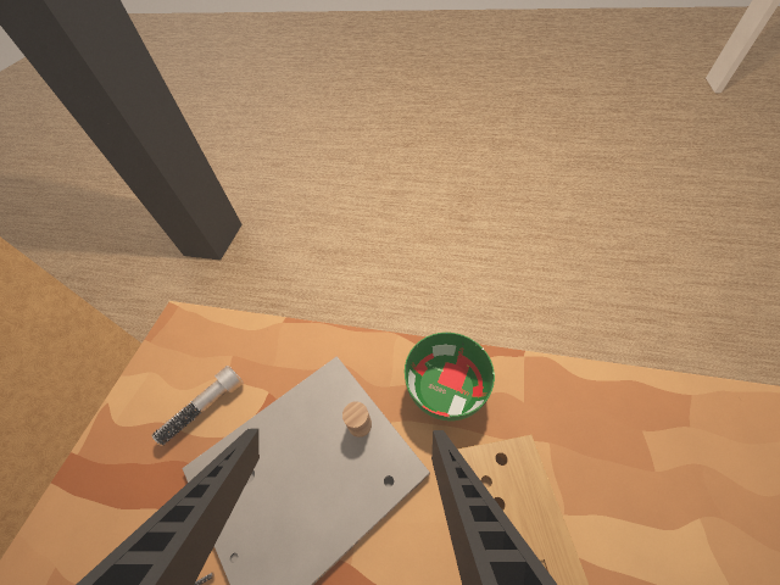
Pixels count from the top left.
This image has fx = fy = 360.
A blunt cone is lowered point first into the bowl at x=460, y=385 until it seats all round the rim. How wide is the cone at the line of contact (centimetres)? 9.8cm
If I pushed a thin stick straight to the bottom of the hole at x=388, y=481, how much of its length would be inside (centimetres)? 1.2cm
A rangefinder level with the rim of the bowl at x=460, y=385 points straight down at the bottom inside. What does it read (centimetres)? 4.7cm
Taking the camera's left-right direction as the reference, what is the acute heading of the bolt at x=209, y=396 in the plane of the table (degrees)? 47 deg
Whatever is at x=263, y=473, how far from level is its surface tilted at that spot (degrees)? 0 deg
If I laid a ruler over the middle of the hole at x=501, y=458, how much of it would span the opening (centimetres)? 1.2cm
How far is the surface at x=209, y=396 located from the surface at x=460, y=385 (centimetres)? 30.5cm
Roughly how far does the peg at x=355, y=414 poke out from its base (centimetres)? 3.9cm
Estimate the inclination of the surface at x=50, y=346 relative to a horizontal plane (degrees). 90 deg
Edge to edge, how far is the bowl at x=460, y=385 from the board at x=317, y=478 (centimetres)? 3.7cm
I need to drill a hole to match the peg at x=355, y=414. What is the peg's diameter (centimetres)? 2.8cm
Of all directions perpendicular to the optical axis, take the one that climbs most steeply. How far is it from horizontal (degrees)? 36 deg
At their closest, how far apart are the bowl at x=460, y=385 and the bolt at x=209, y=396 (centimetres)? 20.7cm
